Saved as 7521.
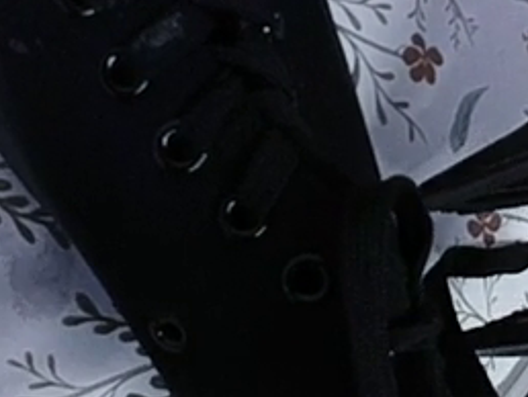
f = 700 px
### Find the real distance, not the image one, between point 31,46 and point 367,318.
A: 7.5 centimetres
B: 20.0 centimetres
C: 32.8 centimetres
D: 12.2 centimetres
A: 7.5 centimetres

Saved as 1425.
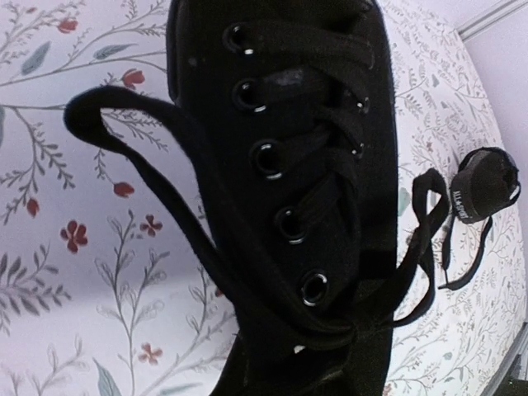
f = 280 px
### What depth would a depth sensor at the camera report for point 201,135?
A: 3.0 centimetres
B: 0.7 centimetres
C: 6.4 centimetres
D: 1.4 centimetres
C: 6.4 centimetres

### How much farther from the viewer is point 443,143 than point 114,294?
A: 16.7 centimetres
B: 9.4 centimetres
A: 16.7 centimetres

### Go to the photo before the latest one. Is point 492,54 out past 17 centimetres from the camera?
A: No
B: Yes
B: Yes

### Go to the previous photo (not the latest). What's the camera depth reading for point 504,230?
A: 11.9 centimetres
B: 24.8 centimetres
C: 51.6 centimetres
B: 24.8 centimetres

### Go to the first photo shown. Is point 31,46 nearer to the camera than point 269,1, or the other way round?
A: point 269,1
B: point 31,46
B: point 31,46

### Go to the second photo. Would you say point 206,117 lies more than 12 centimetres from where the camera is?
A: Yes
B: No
B: No

